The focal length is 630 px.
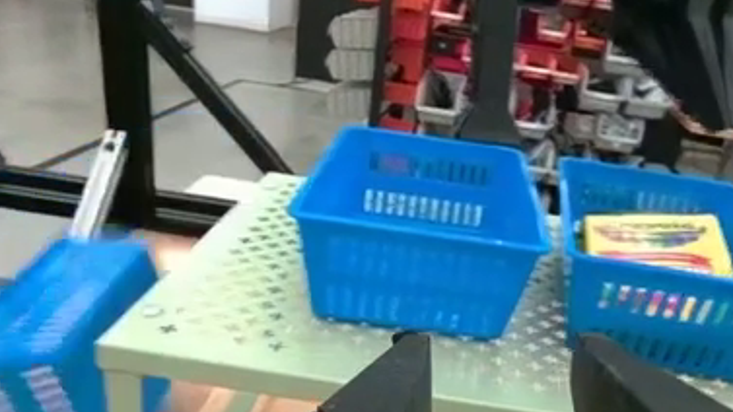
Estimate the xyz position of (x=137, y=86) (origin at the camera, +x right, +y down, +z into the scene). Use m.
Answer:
(-0.223, -0.117, 0.657)

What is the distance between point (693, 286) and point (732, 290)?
1.7 centimetres

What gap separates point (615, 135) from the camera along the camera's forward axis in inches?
82.93

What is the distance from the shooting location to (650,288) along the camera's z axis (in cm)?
25.8

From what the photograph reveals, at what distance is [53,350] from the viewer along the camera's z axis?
29.7 cm

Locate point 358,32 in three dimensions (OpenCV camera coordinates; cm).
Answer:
(-2.0, -68.9, 256.8)

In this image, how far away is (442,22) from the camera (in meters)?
2.270

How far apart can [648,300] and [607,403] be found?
0.200 metres

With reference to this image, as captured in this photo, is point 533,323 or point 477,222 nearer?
point 533,323

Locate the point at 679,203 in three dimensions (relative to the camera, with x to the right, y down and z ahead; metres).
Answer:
(0.195, -0.002, 0.370)

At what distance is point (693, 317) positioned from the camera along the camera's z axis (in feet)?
0.852

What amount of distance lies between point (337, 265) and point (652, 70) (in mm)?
192

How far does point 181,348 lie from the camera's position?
0.884 ft

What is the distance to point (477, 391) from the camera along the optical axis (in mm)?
253

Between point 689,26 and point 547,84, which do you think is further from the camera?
point 547,84

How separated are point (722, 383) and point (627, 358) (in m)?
0.229

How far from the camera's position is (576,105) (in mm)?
2160

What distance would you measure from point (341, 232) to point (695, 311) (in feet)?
0.523

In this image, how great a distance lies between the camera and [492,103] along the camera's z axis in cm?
61.9

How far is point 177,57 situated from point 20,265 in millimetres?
1867

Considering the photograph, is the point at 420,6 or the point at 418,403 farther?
the point at 420,6

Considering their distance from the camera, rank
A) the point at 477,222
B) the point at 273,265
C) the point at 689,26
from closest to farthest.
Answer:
1. the point at 689,26
2. the point at 273,265
3. the point at 477,222

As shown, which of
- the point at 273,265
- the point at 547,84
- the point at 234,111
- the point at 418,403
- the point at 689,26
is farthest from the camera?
the point at 547,84
